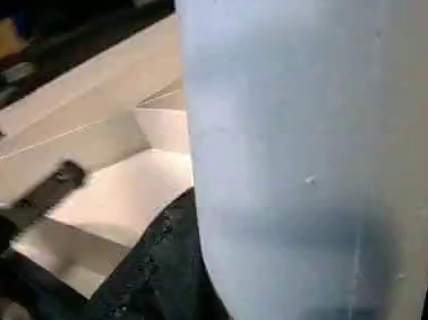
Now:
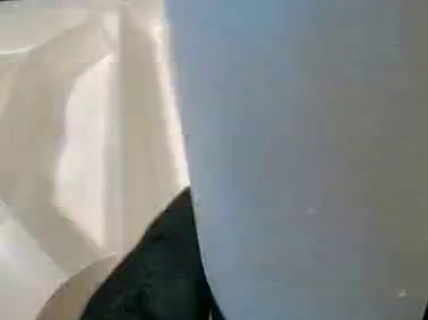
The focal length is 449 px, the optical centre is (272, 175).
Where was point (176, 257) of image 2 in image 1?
on the gripper
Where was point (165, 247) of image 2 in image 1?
on the gripper
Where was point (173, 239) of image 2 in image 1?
on the gripper
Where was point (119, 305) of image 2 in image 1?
on the gripper
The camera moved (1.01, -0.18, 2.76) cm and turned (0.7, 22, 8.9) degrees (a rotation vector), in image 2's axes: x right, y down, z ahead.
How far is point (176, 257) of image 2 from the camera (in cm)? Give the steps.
Same point in image 1: it moves with the camera, so can't triangulate
Depth by eye: about 6.8 cm
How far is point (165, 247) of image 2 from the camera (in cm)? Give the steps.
Same point in image 1: it moves with the camera, so can't triangulate
Depth by eye: about 6.9 cm
